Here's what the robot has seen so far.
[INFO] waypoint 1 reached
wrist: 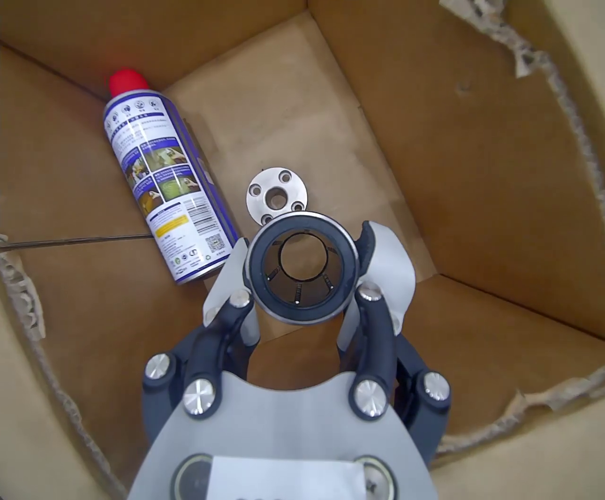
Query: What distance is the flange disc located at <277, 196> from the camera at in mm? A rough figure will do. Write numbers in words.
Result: Two hundred fifteen millimetres
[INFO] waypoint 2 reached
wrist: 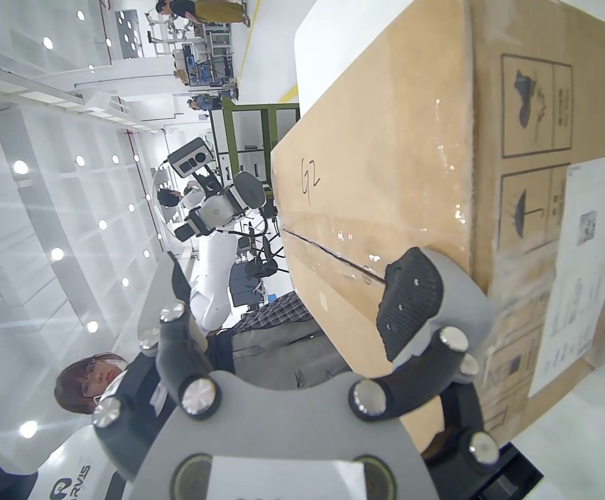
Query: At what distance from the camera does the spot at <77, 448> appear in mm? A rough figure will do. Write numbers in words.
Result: Three hundred forty-three millimetres
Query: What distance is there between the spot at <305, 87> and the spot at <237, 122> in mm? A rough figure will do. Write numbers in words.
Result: One thousand three hundred twenty-six millimetres
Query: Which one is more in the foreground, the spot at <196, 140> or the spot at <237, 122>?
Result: The spot at <196, 140>
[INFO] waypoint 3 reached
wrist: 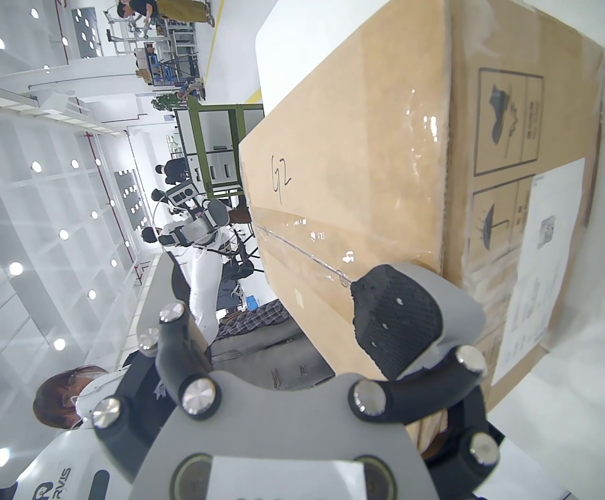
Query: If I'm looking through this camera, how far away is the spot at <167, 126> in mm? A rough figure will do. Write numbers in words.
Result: Six thousand fifty-two millimetres
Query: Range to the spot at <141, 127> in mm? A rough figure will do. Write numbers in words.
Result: Six thousand one hundred thirty-three millimetres
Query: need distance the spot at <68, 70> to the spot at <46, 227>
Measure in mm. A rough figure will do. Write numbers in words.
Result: Three thousand five hundred twenty-eight millimetres
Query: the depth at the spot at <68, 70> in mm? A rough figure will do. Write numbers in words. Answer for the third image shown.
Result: Four thousand four hundred sixty-five millimetres
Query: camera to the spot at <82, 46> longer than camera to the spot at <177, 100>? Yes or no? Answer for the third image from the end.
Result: No
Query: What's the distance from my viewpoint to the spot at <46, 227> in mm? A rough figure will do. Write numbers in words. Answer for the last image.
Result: Four thousand seven hundred seventy-two millimetres
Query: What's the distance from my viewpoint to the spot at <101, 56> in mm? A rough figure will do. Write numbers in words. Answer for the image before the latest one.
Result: Five thousand sixty-one millimetres
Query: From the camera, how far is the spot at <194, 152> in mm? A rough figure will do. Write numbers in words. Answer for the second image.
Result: Three hundred fifty-five millimetres
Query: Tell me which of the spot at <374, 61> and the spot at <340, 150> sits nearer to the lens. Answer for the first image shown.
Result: The spot at <374, 61>
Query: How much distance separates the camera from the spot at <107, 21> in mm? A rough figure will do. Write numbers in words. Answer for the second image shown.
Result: Four thousand seven hundred four millimetres
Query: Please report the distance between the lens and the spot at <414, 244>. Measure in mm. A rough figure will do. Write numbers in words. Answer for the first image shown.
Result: Two hundred twelve millimetres
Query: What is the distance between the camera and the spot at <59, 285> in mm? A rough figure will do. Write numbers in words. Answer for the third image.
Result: Four thousand eight hundred sixteen millimetres
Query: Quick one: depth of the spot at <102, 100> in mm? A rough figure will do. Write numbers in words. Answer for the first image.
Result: Two hundred one millimetres
